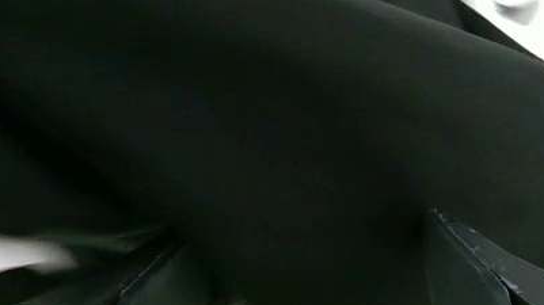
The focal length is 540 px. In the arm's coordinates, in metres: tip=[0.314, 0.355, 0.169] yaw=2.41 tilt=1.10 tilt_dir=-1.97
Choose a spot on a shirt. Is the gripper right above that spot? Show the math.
Shirt: pixel (295, 95)
Where the gripper would land: (318, 222)
Error right in the picture ≈ 0.012 m, ignoring height (the point only appears left of the landing spot because of the viewpoint)
Error up in the picture ≈ 0.028 m
Picture right, in the arm's axes = (cos(yaw), sin(yaw)) = (cos(2.41), sin(2.41)) = (-0.744, 0.668)
Picture up, in the arm's axes = (-sin(yaw), cos(yaw)) = (-0.668, -0.744)
Move = error right × picture right + error up × picture up = 0.012 × (-0.744, 0.668) + 0.028 × (-0.668, -0.744) = (-0.028, -0.013) m
New position = tip + move = (0.314, 0.355) + (-0.028, -0.013) = (0.286, 0.342) m
Distance to move = √((-0.028)² + (-0.013)²) = 0.031 m
Lined up (within 0.02 m)? 0.031 ≥ 0.02, so no
